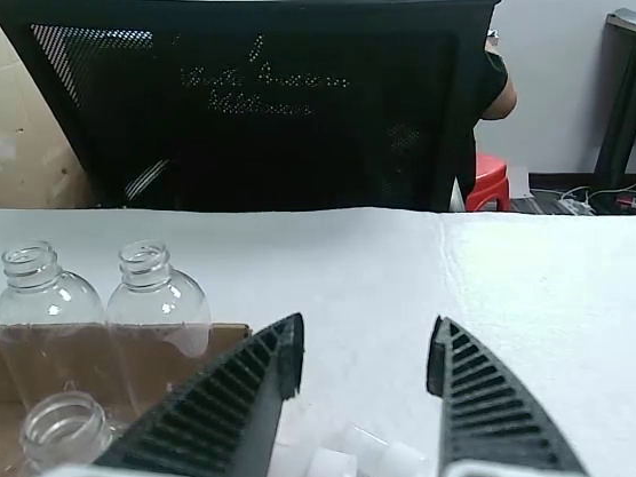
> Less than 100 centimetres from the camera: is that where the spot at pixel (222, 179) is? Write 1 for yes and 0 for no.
1
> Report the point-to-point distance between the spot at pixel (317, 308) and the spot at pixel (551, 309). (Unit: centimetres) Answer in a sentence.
The actual distance between the spot at pixel (317, 308) and the spot at pixel (551, 309) is close to 16.8 centimetres.
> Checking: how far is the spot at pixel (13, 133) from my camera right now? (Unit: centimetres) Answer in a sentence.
The estimated depth of the spot at pixel (13, 133) from the camera is 124.9 centimetres.
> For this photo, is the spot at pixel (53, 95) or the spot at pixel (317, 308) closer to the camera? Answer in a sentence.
The spot at pixel (53, 95) and the spot at pixel (317, 308) differ in depth, and the closer of them is the spot at pixel (317, 308).
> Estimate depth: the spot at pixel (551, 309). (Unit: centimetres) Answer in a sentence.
The spot at pixel (551, 309) appears at a camera distance of 36.4 centimetres.
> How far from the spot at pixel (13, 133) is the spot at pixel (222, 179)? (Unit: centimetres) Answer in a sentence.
The segment joining the spot at pixel (222, 179) and the spot at pixel (13, 133) has a length of 84.9 centimetres.
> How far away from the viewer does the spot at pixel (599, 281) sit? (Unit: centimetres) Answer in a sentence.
The distance from the camera to the spot at pixel (599, 281) is 39.0 centimetres.
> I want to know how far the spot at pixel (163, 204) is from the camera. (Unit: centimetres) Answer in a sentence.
The spot at pixel (163, 204) is at a depth of 70.5 centimetres.
